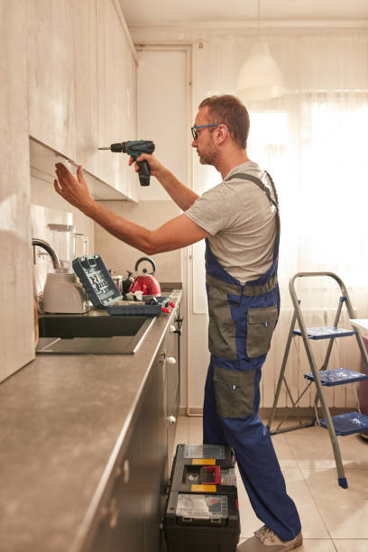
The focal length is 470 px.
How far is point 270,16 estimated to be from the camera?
3.33 m

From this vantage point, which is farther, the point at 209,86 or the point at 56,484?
the point at 209,86

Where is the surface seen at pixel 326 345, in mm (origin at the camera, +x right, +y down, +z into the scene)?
(1064, 514, 3508)

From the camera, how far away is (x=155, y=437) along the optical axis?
1.55 meters

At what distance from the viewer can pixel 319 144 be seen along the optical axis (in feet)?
11.2

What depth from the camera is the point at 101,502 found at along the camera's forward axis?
622mm

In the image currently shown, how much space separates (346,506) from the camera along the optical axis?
234cm

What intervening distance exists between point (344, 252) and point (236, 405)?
2.02 m

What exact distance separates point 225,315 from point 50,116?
0.96 m

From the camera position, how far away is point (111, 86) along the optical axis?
2.41 m

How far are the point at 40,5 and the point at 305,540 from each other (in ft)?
7.41

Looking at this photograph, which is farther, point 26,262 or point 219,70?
point 219,70

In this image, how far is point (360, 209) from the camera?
3455 mm

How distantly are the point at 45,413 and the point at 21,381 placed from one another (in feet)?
0.78

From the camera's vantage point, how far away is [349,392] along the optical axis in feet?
11.7

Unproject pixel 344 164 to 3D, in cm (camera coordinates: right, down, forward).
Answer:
(116, -81, 343)

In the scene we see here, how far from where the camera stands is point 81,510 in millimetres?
585

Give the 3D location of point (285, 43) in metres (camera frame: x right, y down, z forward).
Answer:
(0.72, -1.65, 3.35)

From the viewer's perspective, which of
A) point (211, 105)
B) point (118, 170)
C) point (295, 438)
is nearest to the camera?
point (211, 105)

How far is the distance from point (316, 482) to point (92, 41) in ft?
8.07

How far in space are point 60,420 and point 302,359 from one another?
2888 millimetres

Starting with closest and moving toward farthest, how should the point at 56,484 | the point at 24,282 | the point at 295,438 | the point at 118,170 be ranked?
the point at 56,484
the point at 24,282
the point at 118,170
the point at 295,438
